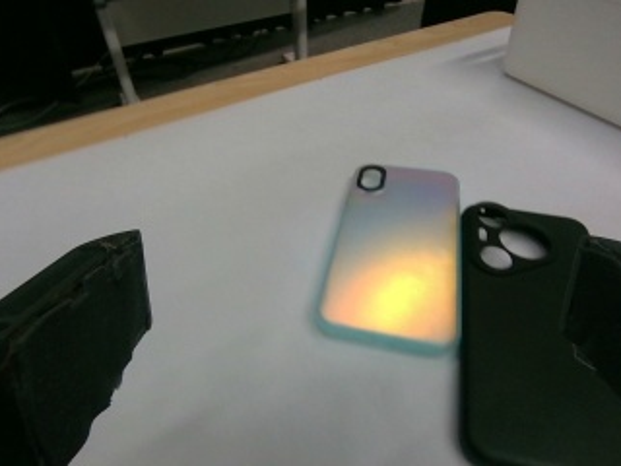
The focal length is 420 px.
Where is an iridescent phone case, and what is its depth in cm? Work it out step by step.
Position in the image: (389, 305)
Edges: (334, 243), (456, 268)
Size in the image = sqrt((456 - 334)**2 + (268 - 243)**2) = 125 px
Real size ~ 7.3 cm
Distance = focal length * real size / size in the image = 420 * 7.3 / 125 = 24.5 cm
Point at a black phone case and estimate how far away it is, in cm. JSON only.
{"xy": [546, 416], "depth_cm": 17.8}
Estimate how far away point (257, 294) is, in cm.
24.0
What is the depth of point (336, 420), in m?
0.189
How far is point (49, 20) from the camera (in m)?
1.305
